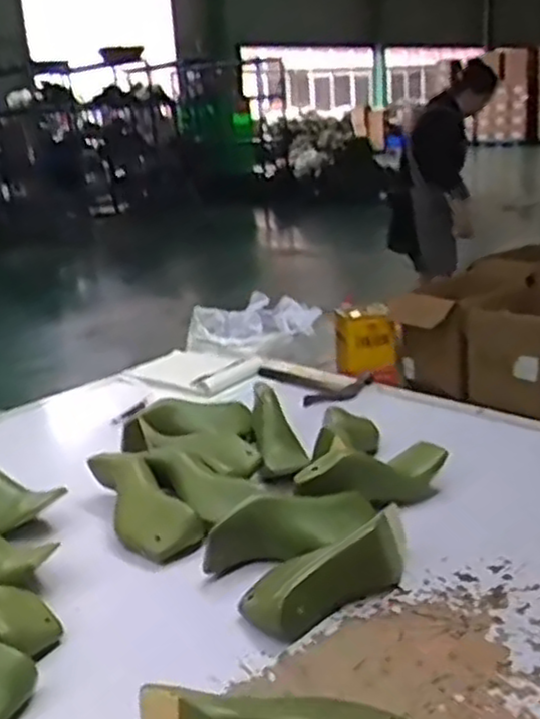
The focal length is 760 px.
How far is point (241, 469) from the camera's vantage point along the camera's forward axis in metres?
1.068

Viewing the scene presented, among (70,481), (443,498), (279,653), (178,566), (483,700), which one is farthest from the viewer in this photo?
(70,481)

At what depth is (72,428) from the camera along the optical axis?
5.014 feet

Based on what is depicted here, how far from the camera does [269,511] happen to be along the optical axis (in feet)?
2.818

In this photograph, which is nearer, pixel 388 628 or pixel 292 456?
pixel 388 628

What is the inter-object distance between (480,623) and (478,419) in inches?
18.41

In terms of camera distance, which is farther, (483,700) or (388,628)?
(388,628)

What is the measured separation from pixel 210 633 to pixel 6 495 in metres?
0.399

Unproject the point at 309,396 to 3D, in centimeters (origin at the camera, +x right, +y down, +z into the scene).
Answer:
(7.1, 6.8, 136.8)

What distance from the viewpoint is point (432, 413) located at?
125.0 cm

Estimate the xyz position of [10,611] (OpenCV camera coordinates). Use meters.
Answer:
(-0.268, 0.260, 0.769)

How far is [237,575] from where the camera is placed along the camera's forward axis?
0.852 m

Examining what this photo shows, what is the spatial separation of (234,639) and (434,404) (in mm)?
606

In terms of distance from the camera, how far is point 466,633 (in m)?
0.760

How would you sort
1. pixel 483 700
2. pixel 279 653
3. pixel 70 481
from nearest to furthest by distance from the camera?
pixel 483 700, pixel 279 653, pixel 70 481

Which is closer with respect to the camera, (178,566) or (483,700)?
(483,700)

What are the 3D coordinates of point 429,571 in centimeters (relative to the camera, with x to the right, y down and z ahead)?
(17.9, 23.9, 85.9)

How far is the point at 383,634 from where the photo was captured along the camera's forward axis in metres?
0.774

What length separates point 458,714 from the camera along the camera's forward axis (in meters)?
0.665

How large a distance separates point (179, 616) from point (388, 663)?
0.231 metres

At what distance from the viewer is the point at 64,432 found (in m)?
1.525

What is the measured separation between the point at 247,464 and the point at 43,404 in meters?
0.642
